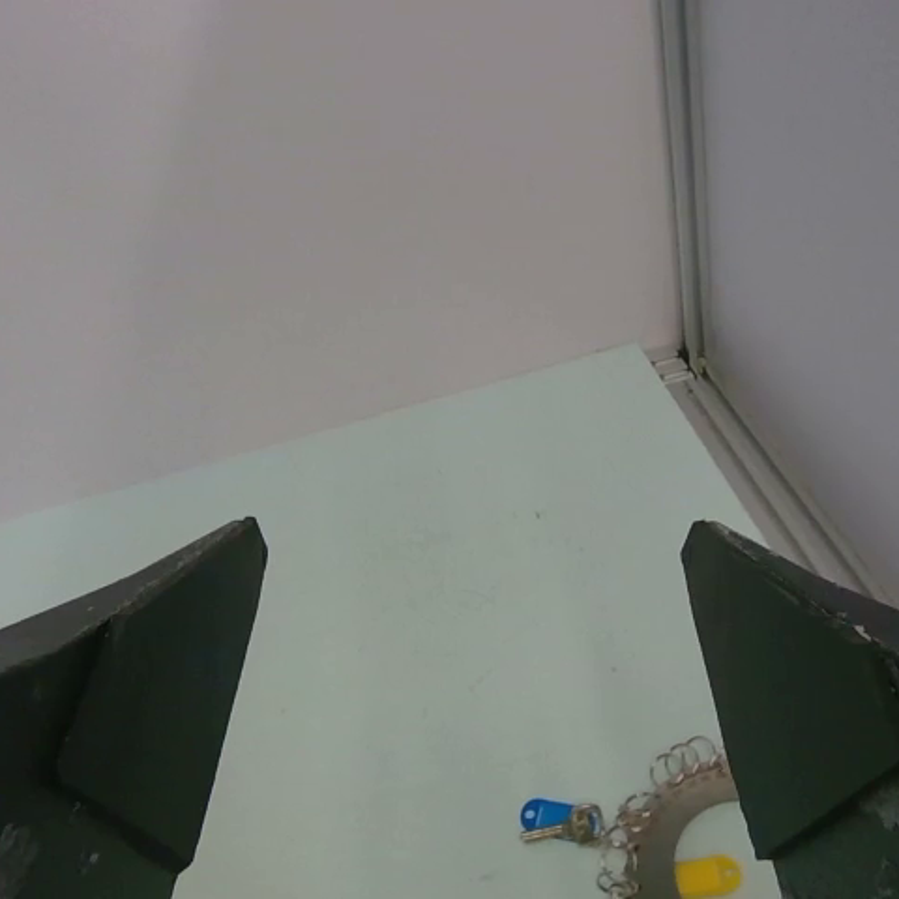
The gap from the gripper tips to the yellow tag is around 377 millimeters.
